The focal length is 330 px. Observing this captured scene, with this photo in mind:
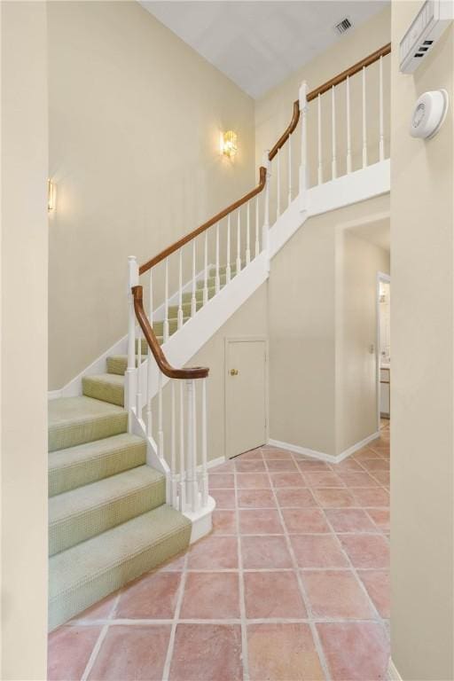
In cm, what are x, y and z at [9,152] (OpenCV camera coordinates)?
(-55, -47, 83)

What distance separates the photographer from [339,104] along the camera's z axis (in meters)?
4.26

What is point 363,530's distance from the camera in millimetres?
2191

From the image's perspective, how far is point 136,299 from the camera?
2.54 meters

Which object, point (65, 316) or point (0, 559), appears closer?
point (0, 559)

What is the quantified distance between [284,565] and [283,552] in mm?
107

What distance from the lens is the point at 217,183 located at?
4.68 metres

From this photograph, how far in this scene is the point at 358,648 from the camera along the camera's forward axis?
4.49 feet

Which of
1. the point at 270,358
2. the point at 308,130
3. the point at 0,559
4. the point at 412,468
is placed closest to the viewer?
the point at 0,559

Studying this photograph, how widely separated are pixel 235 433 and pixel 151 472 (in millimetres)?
1379

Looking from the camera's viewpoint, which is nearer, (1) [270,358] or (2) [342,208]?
(2) [342,208]

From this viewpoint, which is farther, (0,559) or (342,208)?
(342,208)

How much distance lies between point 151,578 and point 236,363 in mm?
2043

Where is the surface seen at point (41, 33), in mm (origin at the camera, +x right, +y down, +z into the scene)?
(-504, -833, 895)

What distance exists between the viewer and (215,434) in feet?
10.8

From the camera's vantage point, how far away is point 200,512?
215 centimetres

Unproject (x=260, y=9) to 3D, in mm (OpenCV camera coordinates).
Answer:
(384, -3823, 3811)

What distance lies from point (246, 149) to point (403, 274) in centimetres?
492

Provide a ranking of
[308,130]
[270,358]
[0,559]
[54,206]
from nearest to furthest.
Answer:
[0,559] < [54,206] < [270,358] < [308,130]

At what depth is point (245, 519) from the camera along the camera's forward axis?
7.64ft

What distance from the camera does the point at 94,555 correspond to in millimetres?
1704

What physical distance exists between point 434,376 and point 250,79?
5.54 m

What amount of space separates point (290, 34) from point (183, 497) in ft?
17.6
